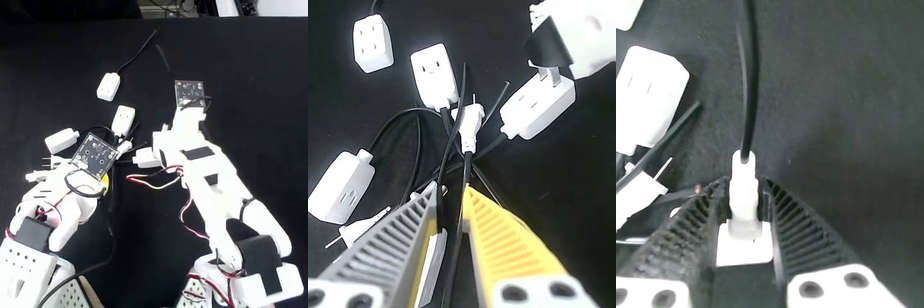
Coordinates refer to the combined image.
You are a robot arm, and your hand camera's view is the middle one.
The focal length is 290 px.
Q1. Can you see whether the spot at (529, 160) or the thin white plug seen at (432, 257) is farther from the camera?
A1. I think the spot at (529, 160).

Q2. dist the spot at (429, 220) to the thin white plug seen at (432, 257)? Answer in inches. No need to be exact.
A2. That's roughly 3 in.

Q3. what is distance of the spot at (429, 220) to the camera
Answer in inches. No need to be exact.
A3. The camera is 4 in from the spot at (429, 220).

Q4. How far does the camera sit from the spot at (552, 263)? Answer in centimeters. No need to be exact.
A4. Somewhere near 9 cm.

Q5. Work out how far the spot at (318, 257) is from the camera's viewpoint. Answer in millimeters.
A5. 216 mm from the camera.

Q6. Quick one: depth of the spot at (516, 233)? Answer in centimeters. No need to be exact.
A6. Roughly 10 cm.

